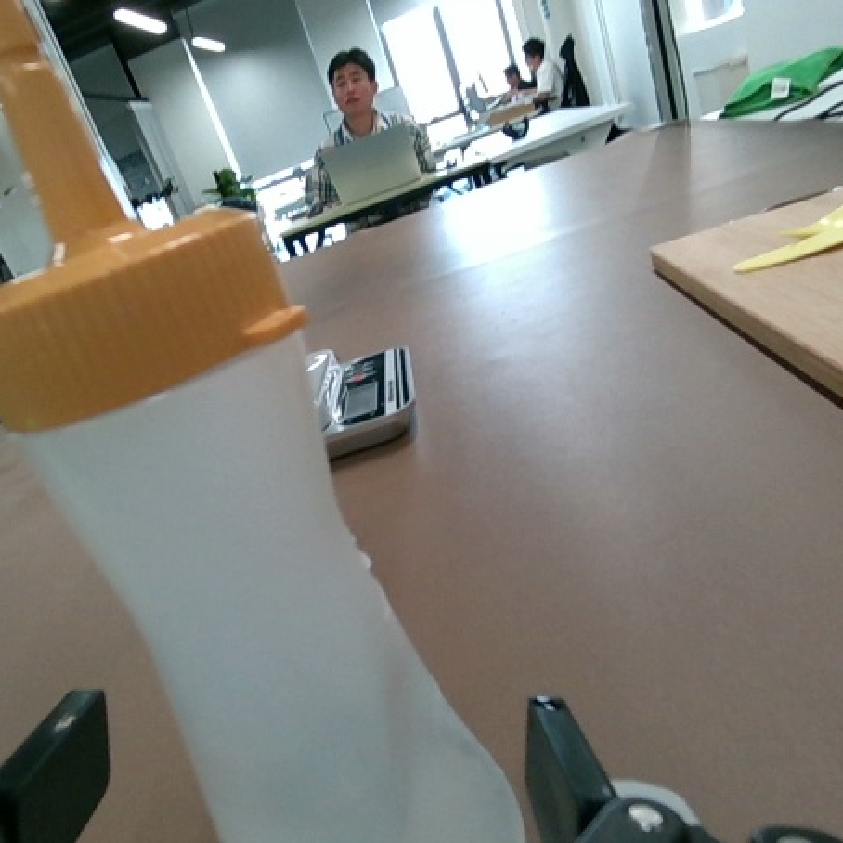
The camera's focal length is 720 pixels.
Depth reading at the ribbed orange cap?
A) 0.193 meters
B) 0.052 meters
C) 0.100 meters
C

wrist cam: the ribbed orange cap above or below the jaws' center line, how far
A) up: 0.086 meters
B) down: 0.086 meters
A

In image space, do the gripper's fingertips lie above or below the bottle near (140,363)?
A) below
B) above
A

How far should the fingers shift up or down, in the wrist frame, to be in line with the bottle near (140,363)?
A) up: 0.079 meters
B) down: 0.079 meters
A

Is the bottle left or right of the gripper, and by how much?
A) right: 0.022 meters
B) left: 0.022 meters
B

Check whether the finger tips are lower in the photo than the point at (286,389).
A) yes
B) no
A

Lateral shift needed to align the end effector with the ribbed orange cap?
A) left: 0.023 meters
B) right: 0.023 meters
A

